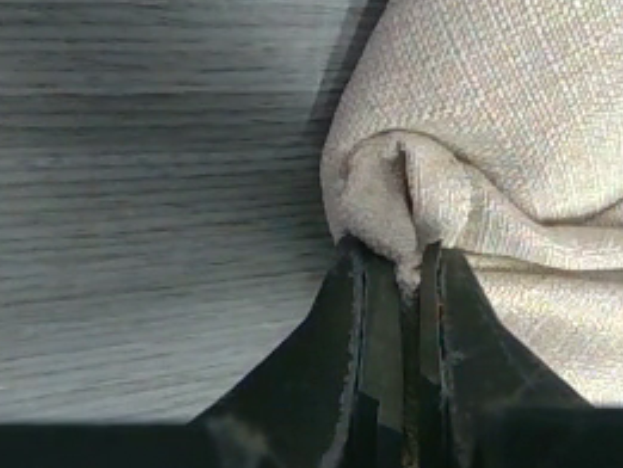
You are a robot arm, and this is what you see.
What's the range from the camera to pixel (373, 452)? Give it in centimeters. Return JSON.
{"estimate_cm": 6.8}
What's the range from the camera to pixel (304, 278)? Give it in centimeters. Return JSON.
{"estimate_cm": 15.5}
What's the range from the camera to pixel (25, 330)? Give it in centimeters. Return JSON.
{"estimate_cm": 14.0}
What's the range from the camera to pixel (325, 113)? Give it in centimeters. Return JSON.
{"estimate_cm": 13.9}
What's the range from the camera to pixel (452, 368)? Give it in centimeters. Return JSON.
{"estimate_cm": 9.0}
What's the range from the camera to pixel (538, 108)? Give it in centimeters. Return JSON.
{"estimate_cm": 13.7}
